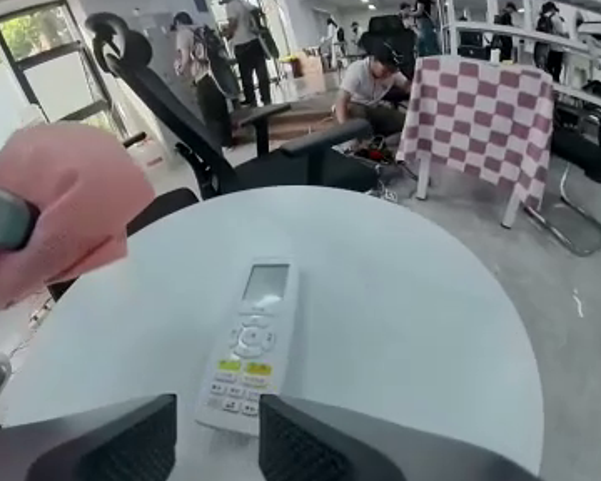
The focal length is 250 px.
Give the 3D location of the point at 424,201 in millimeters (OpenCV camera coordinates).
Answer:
(747, -239, 1541)

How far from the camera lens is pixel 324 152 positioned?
651mm

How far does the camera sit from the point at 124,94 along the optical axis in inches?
93.31

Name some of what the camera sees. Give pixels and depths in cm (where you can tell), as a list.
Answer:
- white remote control (244,348)
- cloth (70,211): 7.7 cm

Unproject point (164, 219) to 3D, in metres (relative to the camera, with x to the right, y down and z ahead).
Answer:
(-0.203, -0.037, 0.346)

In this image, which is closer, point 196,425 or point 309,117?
point 196,425

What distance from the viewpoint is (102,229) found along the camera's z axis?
0.089 metres

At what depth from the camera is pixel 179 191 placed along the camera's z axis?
938mm

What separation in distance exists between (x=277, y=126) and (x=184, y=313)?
3083 millimetres

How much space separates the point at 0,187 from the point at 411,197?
1727 millimetres

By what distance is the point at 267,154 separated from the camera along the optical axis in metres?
1.081

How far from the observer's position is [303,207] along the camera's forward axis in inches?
12.56

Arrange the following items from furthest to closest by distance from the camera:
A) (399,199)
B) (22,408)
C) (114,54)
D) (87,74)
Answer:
1. (87,74)
2. (399,199)
3. (114,54)
4. (22,408)

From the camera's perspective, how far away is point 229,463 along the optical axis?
0.113 meters

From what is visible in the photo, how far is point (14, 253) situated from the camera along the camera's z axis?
0.063 meters

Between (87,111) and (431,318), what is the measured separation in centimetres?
355.1

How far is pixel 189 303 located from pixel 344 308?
0.462 feet

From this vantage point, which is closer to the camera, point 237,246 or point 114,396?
point 114,396
